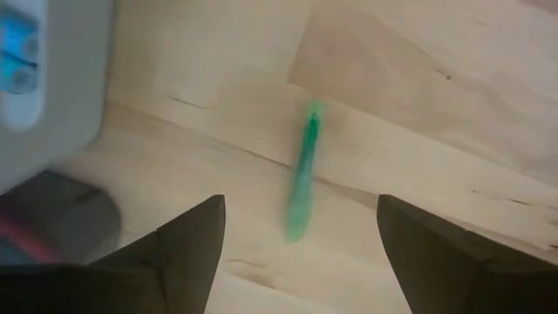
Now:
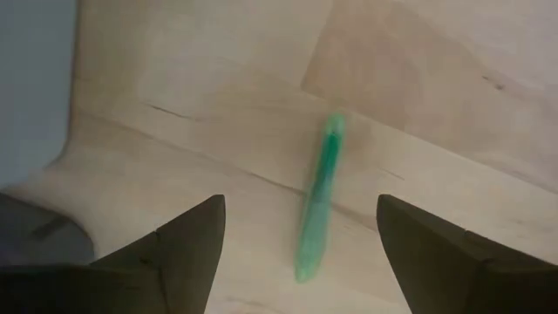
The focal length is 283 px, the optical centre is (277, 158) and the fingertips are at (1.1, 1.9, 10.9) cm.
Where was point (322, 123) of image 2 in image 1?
[304, 109]
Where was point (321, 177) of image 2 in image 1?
[305, 154]
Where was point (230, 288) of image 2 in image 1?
[233, 250]
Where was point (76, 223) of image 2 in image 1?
[106, 194]
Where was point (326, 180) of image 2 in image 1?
[309, 156]
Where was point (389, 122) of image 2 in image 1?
[360, 108]
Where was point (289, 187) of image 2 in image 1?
[279, 162]
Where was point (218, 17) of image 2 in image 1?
[221, 24]
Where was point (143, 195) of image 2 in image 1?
[162, 171]
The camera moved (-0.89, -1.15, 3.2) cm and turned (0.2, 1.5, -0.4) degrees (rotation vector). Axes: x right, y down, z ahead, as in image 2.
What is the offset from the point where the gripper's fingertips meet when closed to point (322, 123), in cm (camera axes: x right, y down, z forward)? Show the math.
Match in image 1: (304, 109)
Lens distortion: small
Corrected for the turn = (304, 109) rotated by (-0.2, -1.5, 0.4) degrees = (297, 110)
Parallax in x = 297 - 322 = -25 px
Pixels from centre = 297 - 277 = 20 px
Depth = (focal length * move right - pixels from centre * move ahead) / parallax = (283 * (-0.89) - 20 * 3.2) / (-25) = (-251.87 - 64) / (-25) = -315.87 / (-25) = 12.6 cm
Right of the camera = (x - centre x) * depth / focal length = (322 - 277) * 12.6 / 283 = 2.0 cm
Down from the camera = (y - centre y) * depth / focal length = (123 - 158) * 12.6 / 283 = -1.6 cm
Offset = (right, down, depth) - fingertips = (2.0, -1.6, 12.6) - (1.1, 1.9, 10.9) = (0.9, -3.5, 1.7) cm
Would closing now pinch that exact spot? no
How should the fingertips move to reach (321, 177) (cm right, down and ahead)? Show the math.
Match in image 1: (305, 154)
Lens distortion: small
Corrected for the turn = (305, 154) rotated by (-0.2, -1.5, 0.4) degrees = (298, 155)
Parallax in x = 298 - 321 = -23 px
Pixels from centre = 298 - 277 = 21 px
Depth = (focal length * move right - pixels from centre * move ahead) / parallax = (283 * (-0.89) - 21 * 3.2) / (-23) = (-251.87 - 67.2) / (-23) = -319.07 / (-23) = 13.9 cm
Right of the camera = (x - centre x) * depth / focal length = (321 - 277) * 13.9 / 283 = 2.2 cm
Down from the camera = (y - centre y) * depth / focal length = (177 - 158) * 13.9 / 283 = 0.9 cm
Offset = (right, down, depth) - fingertips = (2.2, 0.9, 13.9) - (1.1, 1.9, 10.9) = (1.1, -1.0, 3.0) cm
Would closing now pinch that exact spot? no
